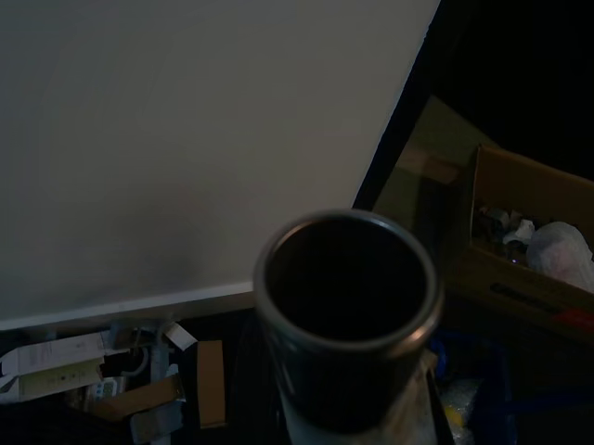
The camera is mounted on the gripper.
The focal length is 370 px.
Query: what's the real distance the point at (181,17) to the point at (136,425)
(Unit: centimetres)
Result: 56.4 cm
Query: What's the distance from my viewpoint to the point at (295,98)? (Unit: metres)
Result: 0.329 m
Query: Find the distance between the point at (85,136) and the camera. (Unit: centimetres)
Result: 31.1 cm
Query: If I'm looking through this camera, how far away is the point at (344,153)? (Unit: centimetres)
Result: 40.7 cm
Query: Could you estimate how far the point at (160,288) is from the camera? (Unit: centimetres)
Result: 57.8 cm
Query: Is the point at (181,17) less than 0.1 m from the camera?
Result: nope
